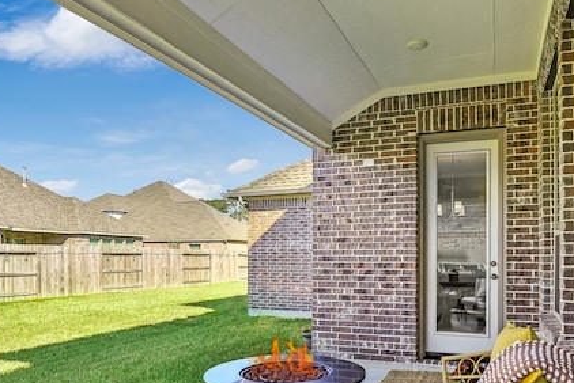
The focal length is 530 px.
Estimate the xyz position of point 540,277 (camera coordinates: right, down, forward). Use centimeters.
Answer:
(245, 84, 513)

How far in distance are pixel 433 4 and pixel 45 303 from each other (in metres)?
11.2

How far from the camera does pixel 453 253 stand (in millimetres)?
5848

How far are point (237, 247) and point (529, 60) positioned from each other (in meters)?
18.5

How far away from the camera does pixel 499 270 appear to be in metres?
5.58

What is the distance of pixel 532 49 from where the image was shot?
4865 mm

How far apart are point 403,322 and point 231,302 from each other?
26.4 feet

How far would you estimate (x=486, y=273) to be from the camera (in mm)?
5664

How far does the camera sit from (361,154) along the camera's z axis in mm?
6221

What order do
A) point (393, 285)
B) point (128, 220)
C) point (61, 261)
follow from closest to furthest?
1. point (393, 285)
2. point (61, 261)
3. point (128, 220)

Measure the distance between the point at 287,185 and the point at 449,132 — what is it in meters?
5.20

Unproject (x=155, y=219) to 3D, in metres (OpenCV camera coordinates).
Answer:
(-6.56, 1.41, 26.62)

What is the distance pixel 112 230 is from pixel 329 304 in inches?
625

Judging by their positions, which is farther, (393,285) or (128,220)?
(128,220)

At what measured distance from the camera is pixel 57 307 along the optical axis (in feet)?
37.5

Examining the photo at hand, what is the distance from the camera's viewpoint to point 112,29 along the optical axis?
3173mm

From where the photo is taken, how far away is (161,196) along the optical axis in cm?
2930

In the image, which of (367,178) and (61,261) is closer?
(367,178)

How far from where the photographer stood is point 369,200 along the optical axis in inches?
241

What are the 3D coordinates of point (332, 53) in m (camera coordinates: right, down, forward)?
(0.41, -1.22, 4.83)

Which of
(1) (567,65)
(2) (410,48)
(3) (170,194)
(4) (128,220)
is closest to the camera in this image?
(1) (567,65)

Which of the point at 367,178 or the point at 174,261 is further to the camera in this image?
the point at 174,261

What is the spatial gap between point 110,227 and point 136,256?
15.2 feet
